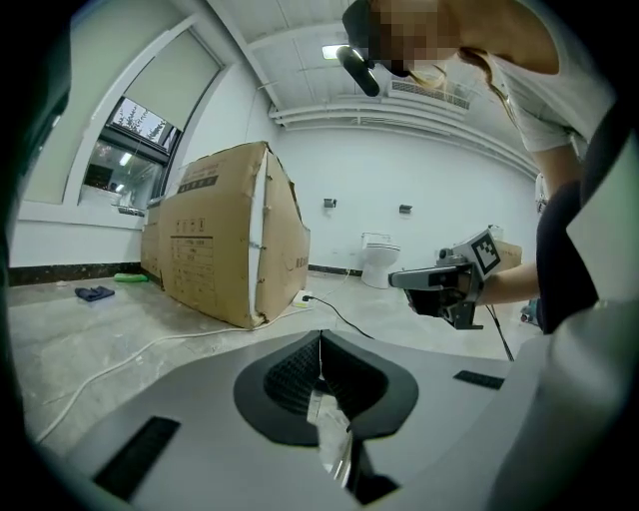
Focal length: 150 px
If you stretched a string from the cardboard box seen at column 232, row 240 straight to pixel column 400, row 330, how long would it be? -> 75 centimeters
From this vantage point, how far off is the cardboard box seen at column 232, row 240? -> 43 centimeters
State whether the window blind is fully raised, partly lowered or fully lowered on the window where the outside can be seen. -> Partly lowered
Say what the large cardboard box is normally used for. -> Packing and shipping goods
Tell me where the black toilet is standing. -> The toilet is white, not black, and it stands against the back wall.
